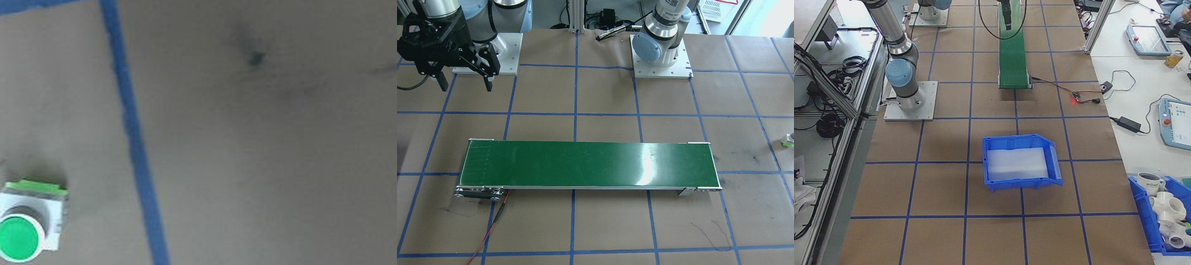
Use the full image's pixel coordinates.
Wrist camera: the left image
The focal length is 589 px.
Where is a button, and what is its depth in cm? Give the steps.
Position in the image: (26, 227)
Opposite edges: (17, 214), (17, 263)
Span in the image = 263 − 214 = 49 px
True span ≈ 2.5 cm
Depth = focal length × true span / span in the image = 589 × 2.5 / 49 = 30.1 cm
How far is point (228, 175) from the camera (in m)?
0.359
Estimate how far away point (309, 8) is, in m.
0.337
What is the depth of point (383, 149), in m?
0.352
